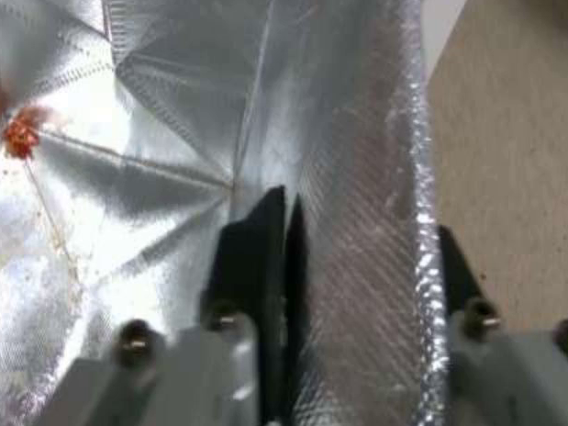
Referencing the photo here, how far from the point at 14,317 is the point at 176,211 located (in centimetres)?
12.1

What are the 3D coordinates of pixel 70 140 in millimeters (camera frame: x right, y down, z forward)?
(-166, -42, 346)

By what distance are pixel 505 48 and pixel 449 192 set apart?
224mm

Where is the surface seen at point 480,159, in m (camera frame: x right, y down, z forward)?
(0.200, -0.041, 0.446)

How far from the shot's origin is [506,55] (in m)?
0.54

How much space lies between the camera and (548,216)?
17.07 inches

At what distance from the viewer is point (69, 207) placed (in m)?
0.33

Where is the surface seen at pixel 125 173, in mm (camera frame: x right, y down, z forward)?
(-125, -24, 350)

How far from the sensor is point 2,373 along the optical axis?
27.6 centimetres

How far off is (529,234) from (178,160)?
32.7cm

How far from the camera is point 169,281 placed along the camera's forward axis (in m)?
0.33

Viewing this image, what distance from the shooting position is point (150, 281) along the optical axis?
0.32 metres

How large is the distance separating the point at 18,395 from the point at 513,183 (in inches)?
17.36

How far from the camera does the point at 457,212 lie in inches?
16.07

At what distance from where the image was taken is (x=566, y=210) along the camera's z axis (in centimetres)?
44.3

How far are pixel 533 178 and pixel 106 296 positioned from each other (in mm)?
412

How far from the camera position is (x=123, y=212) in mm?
338
